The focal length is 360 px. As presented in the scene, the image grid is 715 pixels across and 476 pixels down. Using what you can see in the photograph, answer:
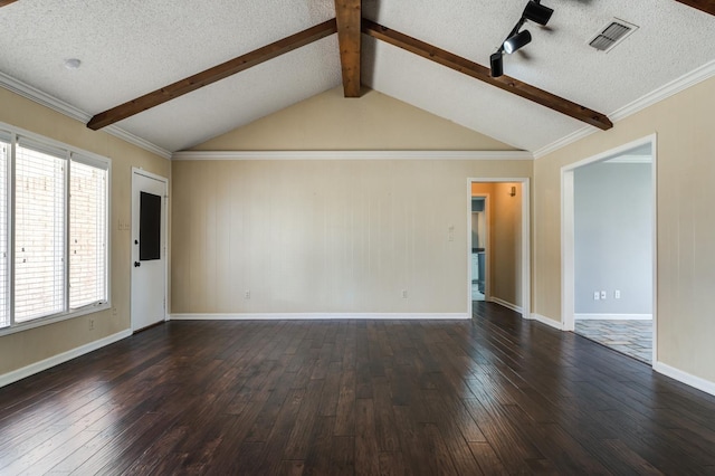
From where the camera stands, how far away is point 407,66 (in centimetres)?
466

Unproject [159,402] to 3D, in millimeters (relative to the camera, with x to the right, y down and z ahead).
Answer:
(-1477, 1227, 2676)

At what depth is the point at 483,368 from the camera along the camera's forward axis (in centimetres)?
342

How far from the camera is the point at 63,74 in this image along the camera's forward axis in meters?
3.23

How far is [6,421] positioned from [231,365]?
1.57 m

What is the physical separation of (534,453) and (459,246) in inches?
152

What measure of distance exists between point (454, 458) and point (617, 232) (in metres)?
5.31

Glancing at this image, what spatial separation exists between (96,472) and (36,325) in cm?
219

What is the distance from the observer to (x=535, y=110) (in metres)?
4.47

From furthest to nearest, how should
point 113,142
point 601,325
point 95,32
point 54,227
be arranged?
point 601,325 > point 113,142 > point 54,227 > point 95,32

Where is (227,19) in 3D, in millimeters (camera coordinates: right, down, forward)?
(-1206, -2024, 3328)

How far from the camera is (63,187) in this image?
3.64m

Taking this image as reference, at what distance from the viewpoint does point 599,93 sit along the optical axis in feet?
12.0

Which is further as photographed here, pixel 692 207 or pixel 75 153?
pixel 75 153

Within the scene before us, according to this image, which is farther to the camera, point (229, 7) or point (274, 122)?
point (274, 122)

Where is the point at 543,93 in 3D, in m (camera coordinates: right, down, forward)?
(2.04, -1.59, 3.95)

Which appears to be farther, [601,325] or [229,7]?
[601,325]

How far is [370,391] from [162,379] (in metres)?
1.84

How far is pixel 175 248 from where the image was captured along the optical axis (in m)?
5.69

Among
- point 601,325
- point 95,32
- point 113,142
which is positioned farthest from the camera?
point 601,325

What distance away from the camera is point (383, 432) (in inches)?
88.0

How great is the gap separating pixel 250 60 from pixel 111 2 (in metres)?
1.38

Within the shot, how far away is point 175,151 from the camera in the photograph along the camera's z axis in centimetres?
569
